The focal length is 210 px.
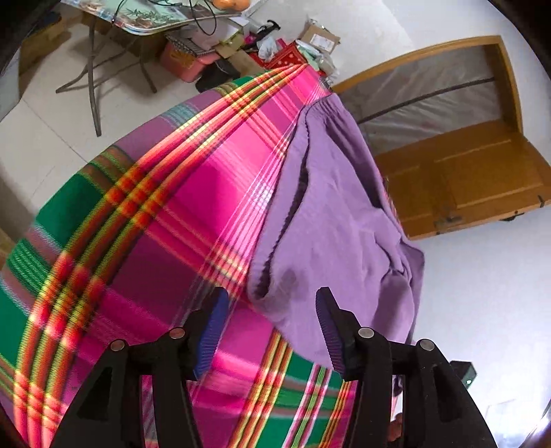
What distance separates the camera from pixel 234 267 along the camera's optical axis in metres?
0.14

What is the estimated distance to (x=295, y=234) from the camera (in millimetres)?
174

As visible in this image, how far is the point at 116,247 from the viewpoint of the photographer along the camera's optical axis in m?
0.09

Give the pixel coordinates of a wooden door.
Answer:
[464, 172]

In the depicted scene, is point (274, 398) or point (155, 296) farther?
point (274, 398)

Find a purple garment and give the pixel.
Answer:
(338, 224)

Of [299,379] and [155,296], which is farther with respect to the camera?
[299,379]

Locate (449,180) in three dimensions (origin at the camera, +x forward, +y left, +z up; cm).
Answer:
(101.6, -117.0, 37.8)

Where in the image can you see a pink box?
[182,62]

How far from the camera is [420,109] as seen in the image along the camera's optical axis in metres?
1.21

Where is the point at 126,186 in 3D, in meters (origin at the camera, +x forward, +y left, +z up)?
(0.093, 0.081, 0.028)

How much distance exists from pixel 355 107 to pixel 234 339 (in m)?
1.90

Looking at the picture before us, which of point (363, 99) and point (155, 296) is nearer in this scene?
point (155, 296)

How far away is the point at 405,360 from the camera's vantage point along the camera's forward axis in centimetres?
6.1

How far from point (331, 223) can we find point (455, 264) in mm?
1318

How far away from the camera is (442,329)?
0.82 m

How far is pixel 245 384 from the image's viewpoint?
0.387 feet

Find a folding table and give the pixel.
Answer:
(144, 20)

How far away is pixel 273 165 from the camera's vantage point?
0.616 ft

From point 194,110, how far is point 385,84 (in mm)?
1777

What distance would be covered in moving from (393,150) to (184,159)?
2.08m
